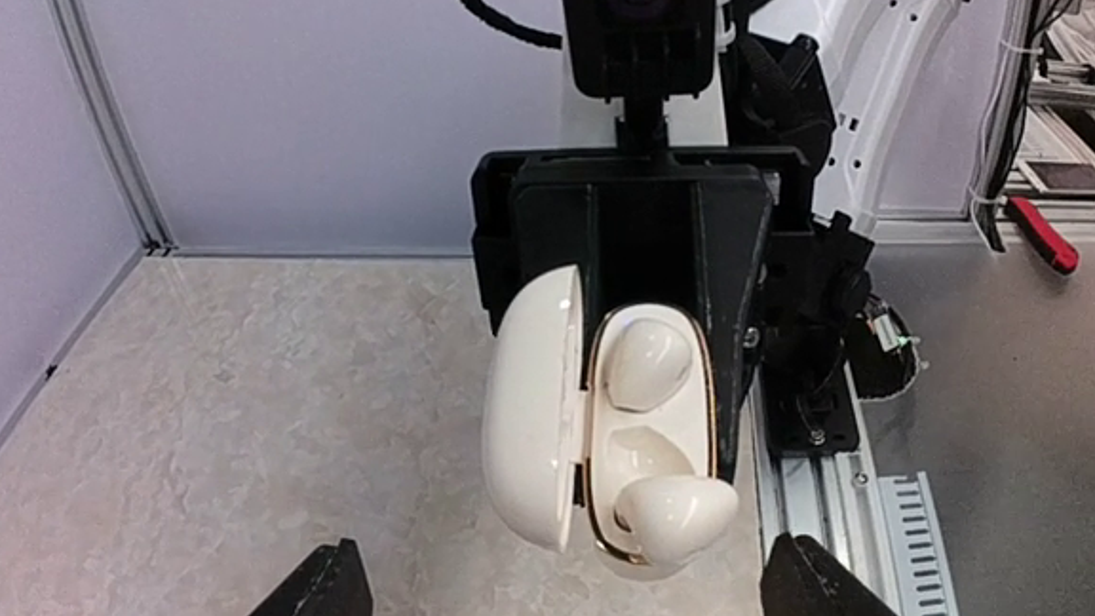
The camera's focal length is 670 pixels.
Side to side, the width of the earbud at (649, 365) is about 1.5 centimetres.
